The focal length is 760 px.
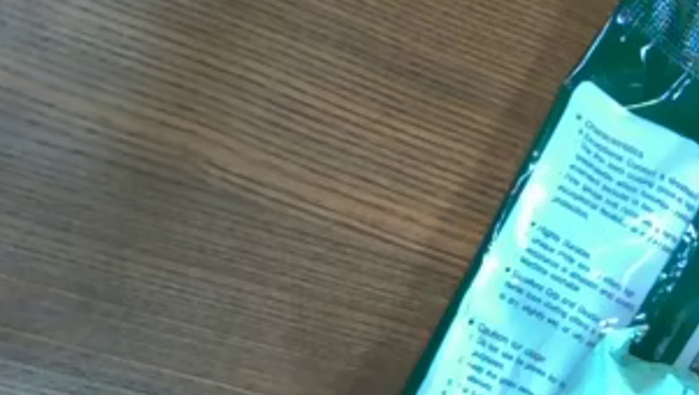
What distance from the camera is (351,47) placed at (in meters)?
0.23

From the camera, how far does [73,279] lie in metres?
0.23

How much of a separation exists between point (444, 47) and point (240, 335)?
107mm

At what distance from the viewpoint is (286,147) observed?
0.749 feet

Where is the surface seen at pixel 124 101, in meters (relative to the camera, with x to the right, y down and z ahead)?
(-0.065, -0.028, 0.226)

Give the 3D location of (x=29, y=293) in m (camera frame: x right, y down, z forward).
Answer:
(-0.092, 0.028, 0.229)

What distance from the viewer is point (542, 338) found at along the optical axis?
217 mm

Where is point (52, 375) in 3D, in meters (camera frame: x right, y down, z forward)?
(-0.086, 0.052, 0.230)

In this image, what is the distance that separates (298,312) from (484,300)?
0.06 m

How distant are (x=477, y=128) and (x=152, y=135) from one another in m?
0.10

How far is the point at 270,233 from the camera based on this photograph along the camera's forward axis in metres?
0.23

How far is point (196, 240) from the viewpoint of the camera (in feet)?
0.75

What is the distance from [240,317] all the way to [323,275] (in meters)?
0.03

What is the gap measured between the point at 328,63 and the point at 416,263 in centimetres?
6.6

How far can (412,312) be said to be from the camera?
0.762ft

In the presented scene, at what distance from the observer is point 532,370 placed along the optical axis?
217mm

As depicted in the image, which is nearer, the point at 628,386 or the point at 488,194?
the point at 628,386

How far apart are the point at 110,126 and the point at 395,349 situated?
10.8 centimetres

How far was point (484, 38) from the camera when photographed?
0.23 meters
